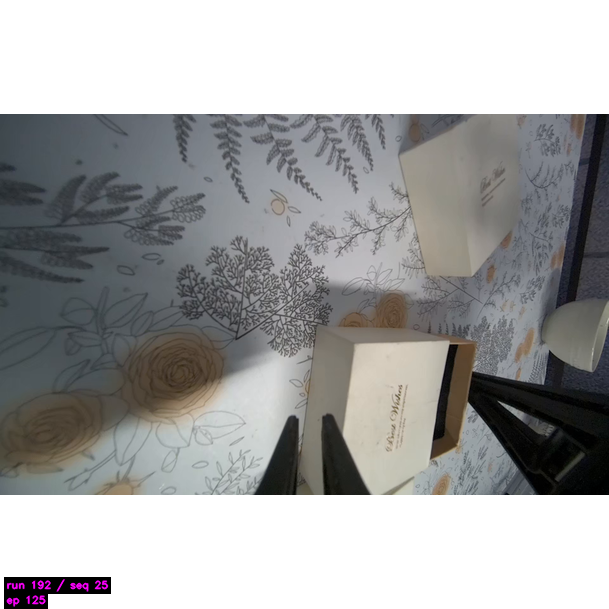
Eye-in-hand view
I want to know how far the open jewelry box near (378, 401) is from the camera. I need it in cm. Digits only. 12.0
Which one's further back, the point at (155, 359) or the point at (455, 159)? point at (455, 159)
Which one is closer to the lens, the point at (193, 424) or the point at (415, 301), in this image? point at (193, 424)
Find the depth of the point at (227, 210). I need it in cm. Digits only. 10.0
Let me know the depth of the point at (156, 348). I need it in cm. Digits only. 9.3
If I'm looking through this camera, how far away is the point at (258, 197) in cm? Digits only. 10.7
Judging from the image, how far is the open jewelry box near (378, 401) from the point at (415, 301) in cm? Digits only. 10.0
